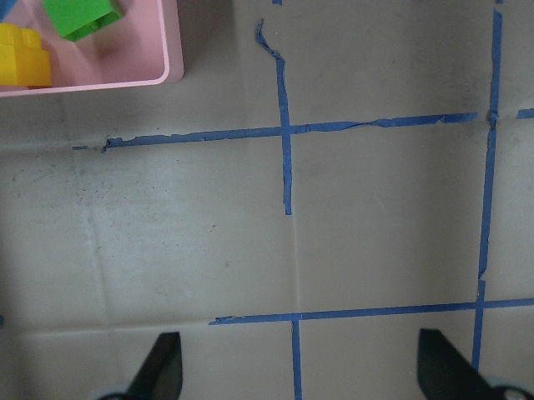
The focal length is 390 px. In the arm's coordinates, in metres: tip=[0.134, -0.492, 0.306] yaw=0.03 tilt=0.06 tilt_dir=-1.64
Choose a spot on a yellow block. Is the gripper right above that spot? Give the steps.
Yellow block: pixel (25, 62)
Spot straight below the gripper: (280, 203)
Gap right in the picture: about -0.254 m
Gap up in the picture: about 0.161 m
Picture right, in the arm's axes = (cos(yaw), sin(yaw)) = (cos(0.03), sin(0.03)) = (1.000, 0.030)
Picture up, in the arm's axes = (-sin(yaw), cos(yaw)) = (-0.030, 1.000)
Move = gap right * picture right + gap up * picture up = -0.254 * (1.000, 0.030) + 0.161 * (-0.030, 1.000) = (-0.259, 0.153) m
Goal = tip + move = (0.134, -0.492) + (-0.259, 0.153) = (-0.125, -0.339) m
Distance to move = sqrt((-0.259)^2 + 0.153^2) = 0.301 m
Lined up (within 0.02 m)? 0.301 >= 0.02, so no
